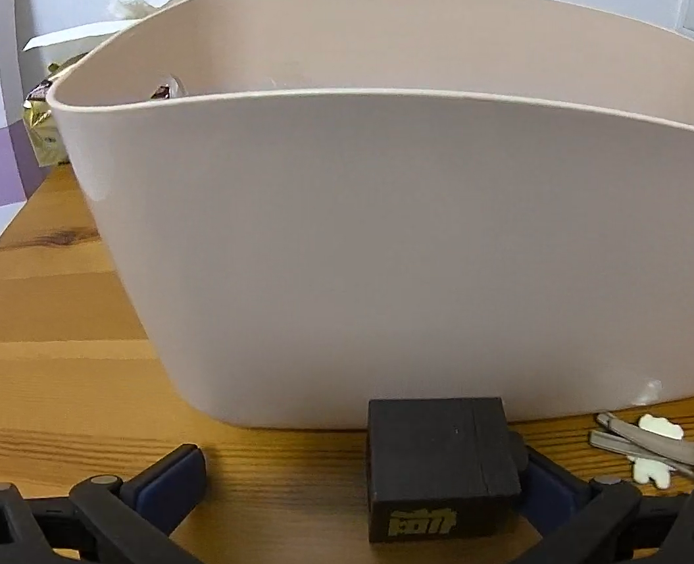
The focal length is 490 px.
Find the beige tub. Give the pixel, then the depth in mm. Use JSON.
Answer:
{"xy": [423, 234], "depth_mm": 92}

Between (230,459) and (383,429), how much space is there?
59 millimetres

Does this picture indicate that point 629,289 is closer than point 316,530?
Yes

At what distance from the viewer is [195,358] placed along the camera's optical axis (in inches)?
4.95

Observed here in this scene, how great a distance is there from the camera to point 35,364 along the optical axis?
18.3 cm

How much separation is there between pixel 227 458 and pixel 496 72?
0.794 feet

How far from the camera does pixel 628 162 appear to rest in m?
0.078

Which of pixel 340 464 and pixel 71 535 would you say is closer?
pixel 71 535

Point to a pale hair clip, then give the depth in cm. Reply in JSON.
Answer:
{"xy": [661, 448], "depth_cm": 14.0}

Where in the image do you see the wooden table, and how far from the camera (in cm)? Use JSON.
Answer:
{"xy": [28, 379], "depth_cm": 17.6}

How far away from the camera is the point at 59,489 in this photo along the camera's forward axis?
5.48 inches

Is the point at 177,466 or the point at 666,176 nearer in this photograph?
the point at 666,176

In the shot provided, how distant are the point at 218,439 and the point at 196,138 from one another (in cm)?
11.3

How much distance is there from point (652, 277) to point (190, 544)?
14.8 cm

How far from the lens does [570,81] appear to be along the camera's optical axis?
257mm

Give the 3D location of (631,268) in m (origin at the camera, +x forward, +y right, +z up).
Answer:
(0.099, 0.065, 0.004)

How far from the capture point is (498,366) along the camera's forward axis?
4.92 inches

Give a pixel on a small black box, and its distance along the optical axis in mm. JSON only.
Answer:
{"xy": [441, 471], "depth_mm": 112}

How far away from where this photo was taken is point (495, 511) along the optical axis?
0.363ft

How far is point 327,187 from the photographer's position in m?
0.085

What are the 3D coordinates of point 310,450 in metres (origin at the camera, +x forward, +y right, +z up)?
(0.154, -0.012, -0.055)
